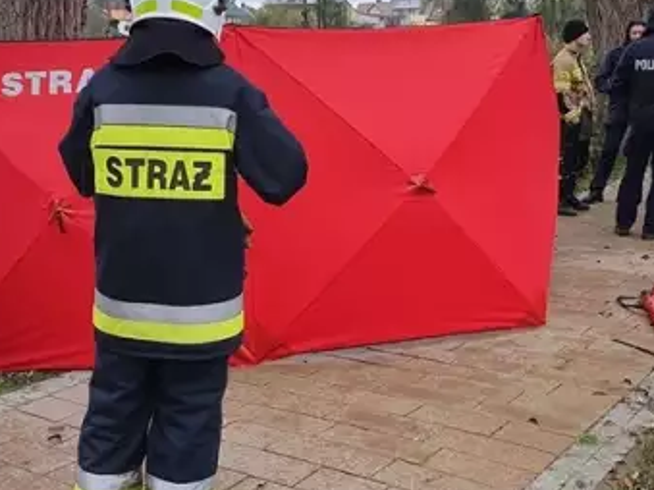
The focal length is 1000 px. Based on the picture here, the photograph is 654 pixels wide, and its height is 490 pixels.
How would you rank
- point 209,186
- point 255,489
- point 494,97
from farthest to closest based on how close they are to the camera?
point 494,97 > point 255,489 > point 209,186

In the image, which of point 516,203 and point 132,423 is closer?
point 132,423

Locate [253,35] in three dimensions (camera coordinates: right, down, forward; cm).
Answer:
(-39, -111, 526)

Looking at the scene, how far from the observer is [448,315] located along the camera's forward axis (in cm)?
579

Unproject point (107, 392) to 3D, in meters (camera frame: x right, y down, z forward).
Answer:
(-0.70, 0.47, 3.27)

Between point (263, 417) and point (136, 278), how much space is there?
1674 mm

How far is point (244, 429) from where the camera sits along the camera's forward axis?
4562mm

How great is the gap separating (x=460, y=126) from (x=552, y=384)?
59.1 inches

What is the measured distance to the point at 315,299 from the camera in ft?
18.0

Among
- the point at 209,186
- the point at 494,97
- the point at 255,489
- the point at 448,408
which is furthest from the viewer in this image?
the point at 494,97

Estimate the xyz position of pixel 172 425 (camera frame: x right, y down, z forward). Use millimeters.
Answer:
(-492, 573, 3267)

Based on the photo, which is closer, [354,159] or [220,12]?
[220,12]

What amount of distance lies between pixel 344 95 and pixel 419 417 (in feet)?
5.91

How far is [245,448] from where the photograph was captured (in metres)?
4.36

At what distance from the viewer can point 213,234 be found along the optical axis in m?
3.20

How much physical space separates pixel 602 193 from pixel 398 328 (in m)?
5.55

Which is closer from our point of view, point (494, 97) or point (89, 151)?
point (89, 151)

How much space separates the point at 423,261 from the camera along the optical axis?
5612 millimetres

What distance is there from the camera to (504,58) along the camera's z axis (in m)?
5.82

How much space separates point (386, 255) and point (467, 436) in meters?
1.35

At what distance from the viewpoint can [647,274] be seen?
7.26m

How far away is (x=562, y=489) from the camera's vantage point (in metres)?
3.95

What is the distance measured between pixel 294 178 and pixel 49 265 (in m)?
2.31
